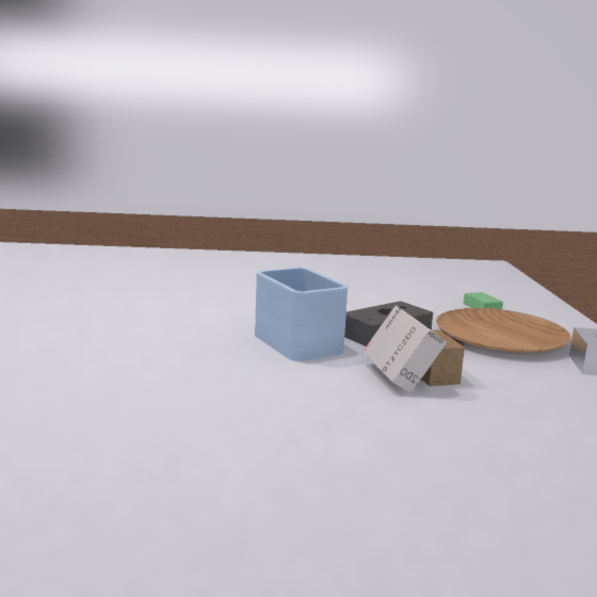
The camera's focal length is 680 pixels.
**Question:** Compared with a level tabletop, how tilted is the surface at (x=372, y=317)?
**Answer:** ~1°

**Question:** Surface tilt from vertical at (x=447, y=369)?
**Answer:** ~0°

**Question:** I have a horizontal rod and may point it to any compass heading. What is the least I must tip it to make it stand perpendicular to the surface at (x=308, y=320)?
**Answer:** ~0°

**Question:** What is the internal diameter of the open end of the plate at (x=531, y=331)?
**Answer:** ~17.9cm

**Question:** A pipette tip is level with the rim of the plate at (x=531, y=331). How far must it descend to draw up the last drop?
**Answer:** ~1.2cm

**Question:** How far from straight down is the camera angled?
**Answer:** ~74°

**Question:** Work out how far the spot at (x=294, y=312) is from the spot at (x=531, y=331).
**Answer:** ~38.0cm

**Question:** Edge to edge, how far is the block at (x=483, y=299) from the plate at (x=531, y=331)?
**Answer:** ~2.0cm

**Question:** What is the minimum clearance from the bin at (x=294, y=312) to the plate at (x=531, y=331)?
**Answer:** ~15.2cm

